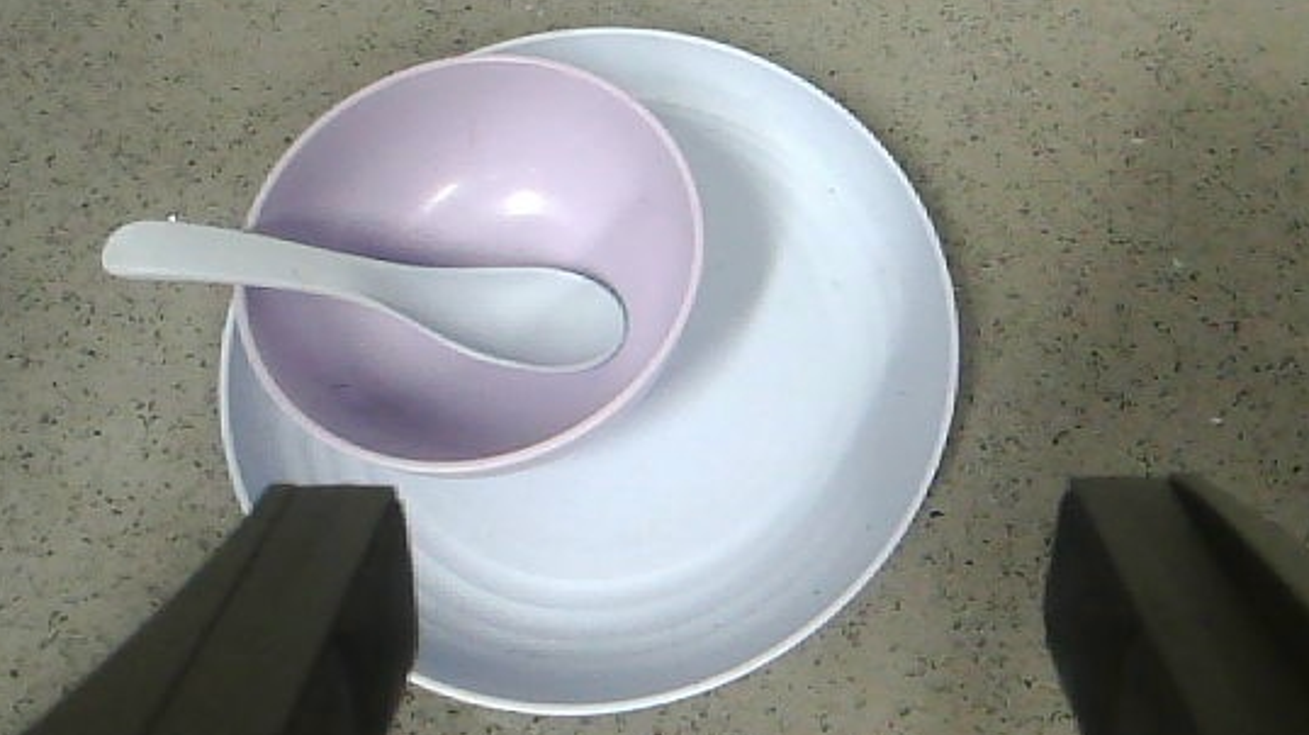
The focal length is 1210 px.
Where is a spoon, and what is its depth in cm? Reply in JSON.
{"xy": [538, 320], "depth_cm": 38.9}
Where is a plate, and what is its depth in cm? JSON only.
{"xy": [628, 570], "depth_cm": 36.0}
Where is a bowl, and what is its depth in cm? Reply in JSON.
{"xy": [468, 161], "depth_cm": 39.7}
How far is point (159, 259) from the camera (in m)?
0.335
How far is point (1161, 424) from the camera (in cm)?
38.7
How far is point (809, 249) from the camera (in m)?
0.408
